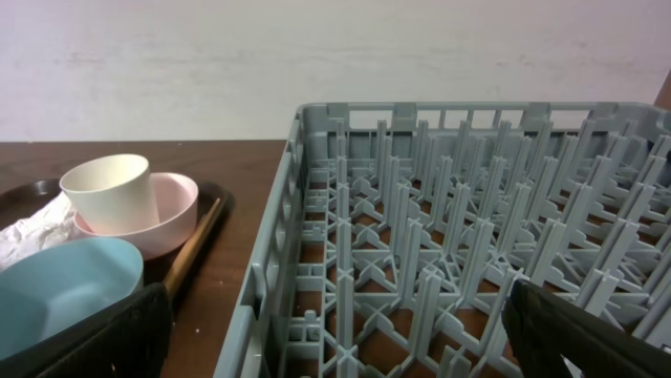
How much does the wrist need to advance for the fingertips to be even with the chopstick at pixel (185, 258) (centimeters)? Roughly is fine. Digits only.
20
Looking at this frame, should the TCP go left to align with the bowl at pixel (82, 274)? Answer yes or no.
Yes.
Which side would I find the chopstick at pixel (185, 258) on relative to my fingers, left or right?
left
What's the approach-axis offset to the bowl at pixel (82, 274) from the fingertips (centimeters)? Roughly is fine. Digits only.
17
